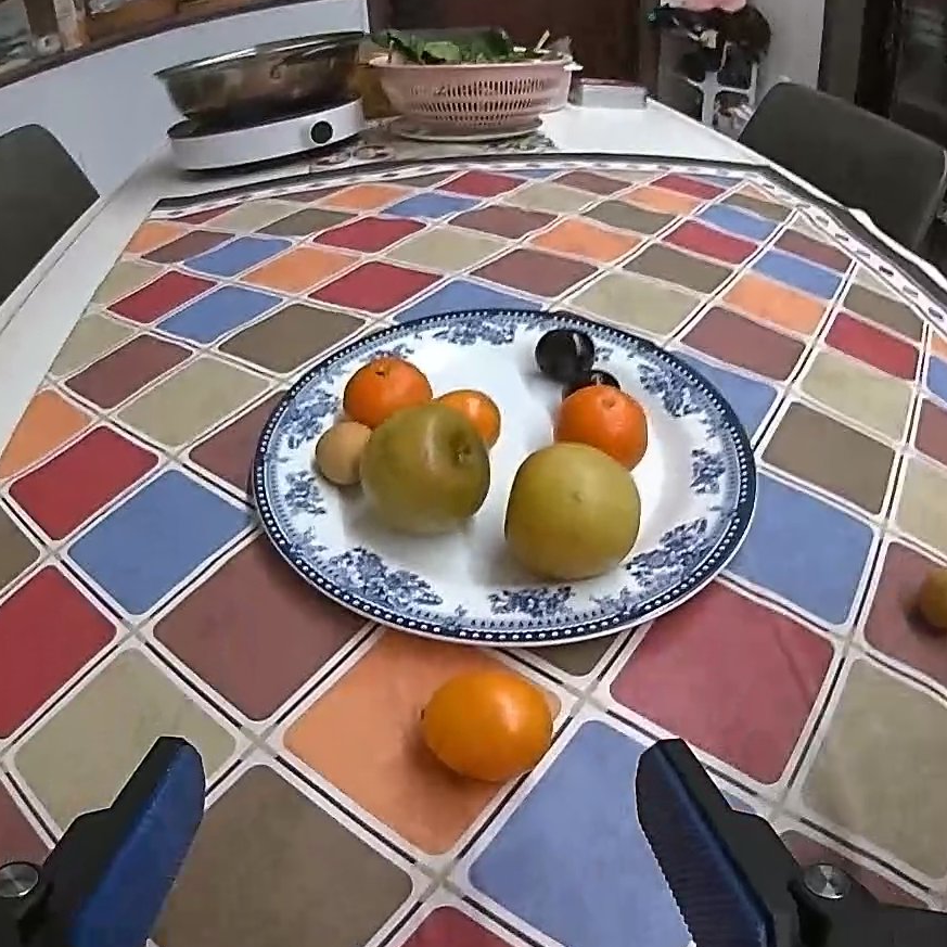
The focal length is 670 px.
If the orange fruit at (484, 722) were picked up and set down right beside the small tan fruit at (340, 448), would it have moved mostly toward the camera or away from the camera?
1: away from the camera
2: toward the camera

1

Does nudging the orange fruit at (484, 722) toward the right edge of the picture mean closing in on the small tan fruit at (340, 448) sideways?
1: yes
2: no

2

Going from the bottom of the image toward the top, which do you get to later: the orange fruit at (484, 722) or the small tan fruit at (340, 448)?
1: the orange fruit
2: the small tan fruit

2

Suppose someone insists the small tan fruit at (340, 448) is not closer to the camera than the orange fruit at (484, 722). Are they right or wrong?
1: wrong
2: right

2

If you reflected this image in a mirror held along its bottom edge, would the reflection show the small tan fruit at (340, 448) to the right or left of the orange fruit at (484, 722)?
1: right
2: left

2

